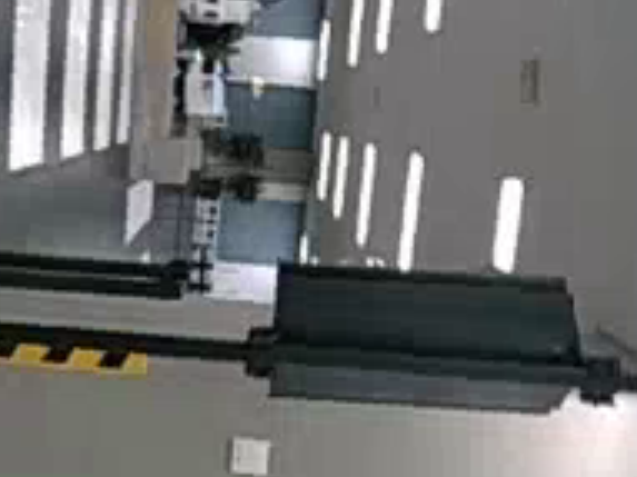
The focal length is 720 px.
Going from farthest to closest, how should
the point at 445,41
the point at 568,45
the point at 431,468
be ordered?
the point at 445,41 → the point at 568,45 → the point at 431,468

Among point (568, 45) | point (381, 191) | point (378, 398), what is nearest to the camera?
point (378, 398)

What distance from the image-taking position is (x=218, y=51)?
9.706 m

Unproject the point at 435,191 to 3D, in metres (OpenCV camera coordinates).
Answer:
(0.949, -0.400, 6.245)

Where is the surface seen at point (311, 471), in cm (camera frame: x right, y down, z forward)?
(-3.3, 80.0, 253.5)

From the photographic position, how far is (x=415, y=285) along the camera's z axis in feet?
5.906

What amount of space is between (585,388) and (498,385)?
0.613ft

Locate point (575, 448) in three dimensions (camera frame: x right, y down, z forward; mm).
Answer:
(854, 710, 2625)

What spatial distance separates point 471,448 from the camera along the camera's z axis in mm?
2585

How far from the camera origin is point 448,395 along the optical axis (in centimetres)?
185.7

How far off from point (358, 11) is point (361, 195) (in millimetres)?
3037

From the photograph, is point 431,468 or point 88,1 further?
point 88,1

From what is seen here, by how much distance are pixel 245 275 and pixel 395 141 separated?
19.066ft

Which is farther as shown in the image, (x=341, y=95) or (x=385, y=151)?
(x=341, y=95)

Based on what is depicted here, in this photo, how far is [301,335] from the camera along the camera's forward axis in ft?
5.574

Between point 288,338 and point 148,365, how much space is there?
2.976 ft

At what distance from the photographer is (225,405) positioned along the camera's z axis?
247.0 cm

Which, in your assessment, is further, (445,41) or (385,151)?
(385,151)

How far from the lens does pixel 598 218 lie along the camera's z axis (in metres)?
3.549

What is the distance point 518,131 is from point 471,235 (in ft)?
3.018

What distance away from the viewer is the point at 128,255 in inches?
285.15

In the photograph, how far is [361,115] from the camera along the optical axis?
9767 mm

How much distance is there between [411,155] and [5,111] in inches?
188.79
